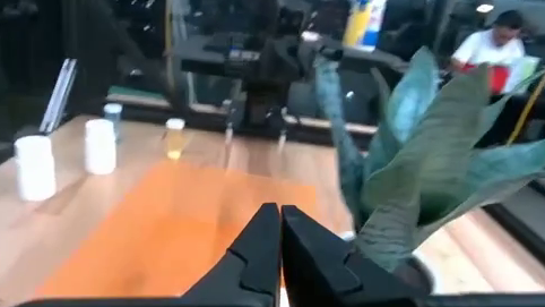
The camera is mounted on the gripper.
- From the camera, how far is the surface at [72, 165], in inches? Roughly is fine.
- It's 21 inches away.
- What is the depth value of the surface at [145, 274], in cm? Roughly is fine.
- It's 35 centimeters away.
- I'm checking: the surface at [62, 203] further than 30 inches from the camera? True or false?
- False.
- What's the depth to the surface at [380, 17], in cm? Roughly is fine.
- Maybe 120 centimeters.
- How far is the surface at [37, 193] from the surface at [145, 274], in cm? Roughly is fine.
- Straight line: 19 centimeters.
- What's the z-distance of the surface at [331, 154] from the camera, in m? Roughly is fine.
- 0.74 meters from the camera.
